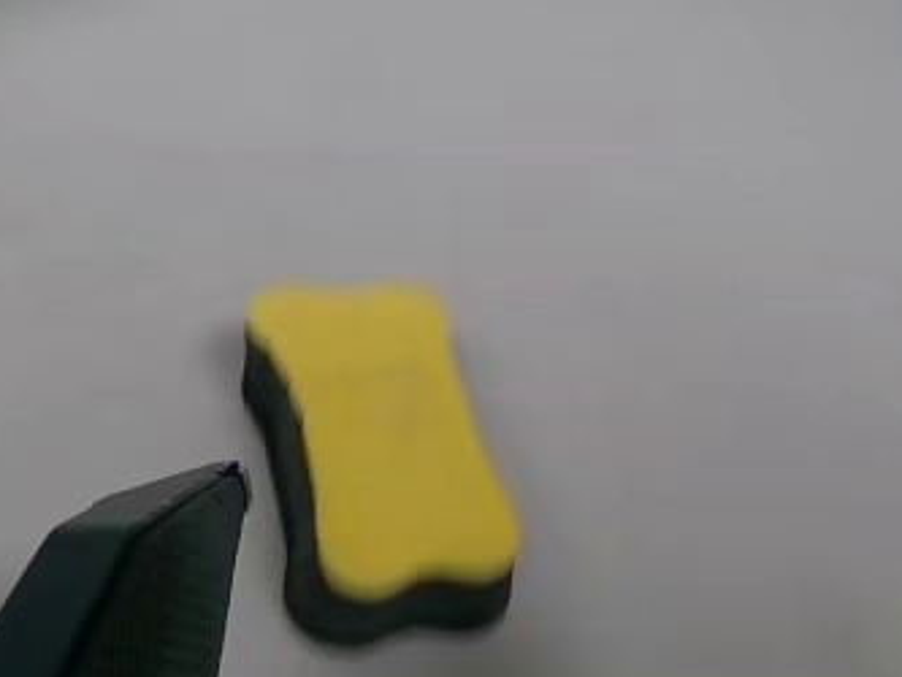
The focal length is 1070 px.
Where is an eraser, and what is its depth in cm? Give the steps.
Pixel: (380, 450)
Edges: (274, 480), (483, 437)
Span in pixels = sqrt((483 - 274)^2 + (480 - 437)^2) = 213 px
Actual span: about 3.5 cm
Depth = focal length * actual span / span in pixels = 1070 * 3.5 / 213 = 17.6 cm
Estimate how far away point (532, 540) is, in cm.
18.8
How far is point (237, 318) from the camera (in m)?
0.212
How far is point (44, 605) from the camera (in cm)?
6.9
